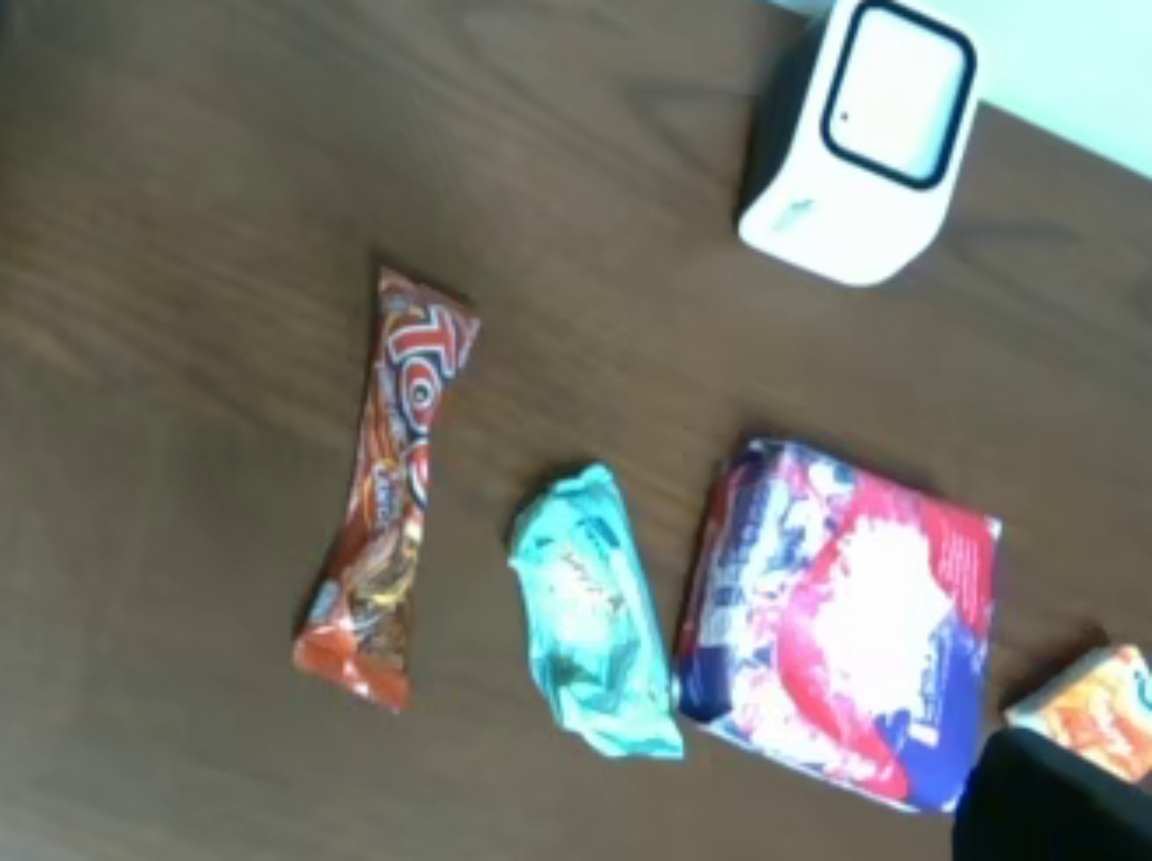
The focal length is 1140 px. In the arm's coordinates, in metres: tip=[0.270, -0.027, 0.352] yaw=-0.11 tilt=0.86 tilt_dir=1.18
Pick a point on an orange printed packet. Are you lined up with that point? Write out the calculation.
Orange printed packet: at (351, 645)
Spot straight below the gripper: (99, 809)
Offset right in the image ≈ 0.088 m
Offset up in the image ≈ 0.061 m
Image right, in the arm's axes = (cos(yaw), sin(yaw)) = (cos(-0.11), sin(-0.11)) = (0.994, -0.110)
Image up, in the arm's axes = (-sin(yaw), cos(yaw)) = (0.110, 0.994)
Move = offset right × image right + offset up × image up = 0.088 × (0.994, -0.110) + 0.061 × (0.110, 0.994) = (0.094, 0.051) m
Target = tip + move = (0.270, -0.027) + (0.094, 0.051) = (0.364, 0.024) m
Distance to move = √(0.094² + 0.051²) = 0.107 m
Lined up (within 0.02 m)? 0.107 ≥ 0.02, so no
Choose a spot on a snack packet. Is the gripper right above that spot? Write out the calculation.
Snack packet: at (593, 621)
Spot straight below the gripper: (99, 809)
Offset right in the image ≈ 0.186 m
Offset up in the image ≈ 0.075 m
Image right, in the arm's axes = (cos(yaw), sin(yaw)) = (cos(-0.11), sin(-0.11)) = (0.994, -0.110)
Image up, in the arm's axes = (-sin(yaw), cos(yaw)) = (0.110, 0.994)
Move = offset right × image right + offset up × image up = 0.186 × (0.994, -0.110) + 0.075 × (0.110, 0.994) = (0.193, 0.054) m
Target = tip + move = (0.270, -0.027) + (0.193, 0.054) = (0.463, 0.027) m
Distance to move = √(0.193² + 0.054²) = 0.200 m
Lined up (within 0.02 m)? 0.200 ≥ 0.02, so no
